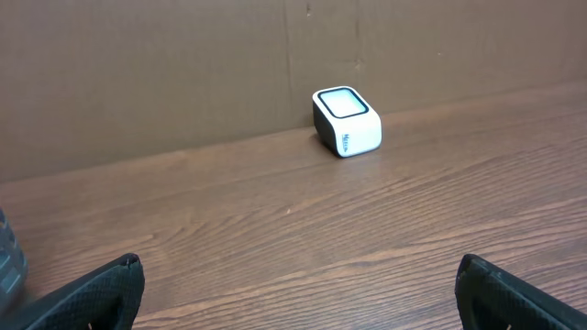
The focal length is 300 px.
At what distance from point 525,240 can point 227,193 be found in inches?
14.89

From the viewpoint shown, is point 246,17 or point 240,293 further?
point 246,17

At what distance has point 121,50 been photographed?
0.520 metres

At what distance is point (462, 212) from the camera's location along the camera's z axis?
0.369 meters

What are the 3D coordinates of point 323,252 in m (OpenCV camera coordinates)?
(0.032, 0.097, 0.333)

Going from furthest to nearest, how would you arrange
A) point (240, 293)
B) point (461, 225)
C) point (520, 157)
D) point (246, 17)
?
1. point (246, 17)
2. point (520, 157)
3. point (461, 225)
4. point (240, 293)

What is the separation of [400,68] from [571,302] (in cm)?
51.6

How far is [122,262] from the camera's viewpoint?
3.35 inches

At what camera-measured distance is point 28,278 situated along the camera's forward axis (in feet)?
1.106

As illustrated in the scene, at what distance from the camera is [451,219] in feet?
1.184

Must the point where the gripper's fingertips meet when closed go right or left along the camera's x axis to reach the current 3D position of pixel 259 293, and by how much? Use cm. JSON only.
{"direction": "left", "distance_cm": 3.4}

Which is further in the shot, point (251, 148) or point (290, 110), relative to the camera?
point (290, 110)

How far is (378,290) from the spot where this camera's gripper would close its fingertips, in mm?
223

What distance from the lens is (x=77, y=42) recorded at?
0.500 metres

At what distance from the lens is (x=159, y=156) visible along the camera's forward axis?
0.593 m

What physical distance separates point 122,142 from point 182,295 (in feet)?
1.355

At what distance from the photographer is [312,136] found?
24.03 inches

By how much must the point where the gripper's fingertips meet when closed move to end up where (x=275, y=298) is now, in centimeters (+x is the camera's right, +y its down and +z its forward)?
(-1.7, 9.4, 19.1)

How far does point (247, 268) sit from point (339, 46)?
47.1 centimetres

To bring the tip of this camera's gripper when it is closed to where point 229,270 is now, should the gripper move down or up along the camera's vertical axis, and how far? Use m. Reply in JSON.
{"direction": "down", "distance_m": 0.080}

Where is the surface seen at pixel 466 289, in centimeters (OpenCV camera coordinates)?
(4.8, 3.4, 8.2)

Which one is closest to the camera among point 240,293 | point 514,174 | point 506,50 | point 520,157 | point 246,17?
point 240,293

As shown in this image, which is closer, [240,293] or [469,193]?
[240,293]

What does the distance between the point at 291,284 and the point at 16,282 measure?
26.1cm

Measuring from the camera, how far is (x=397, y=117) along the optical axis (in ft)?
2.164

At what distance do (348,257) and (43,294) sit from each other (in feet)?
1.079

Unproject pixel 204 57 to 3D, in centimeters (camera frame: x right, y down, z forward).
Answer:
(-16.8, -20.3, 55.5)
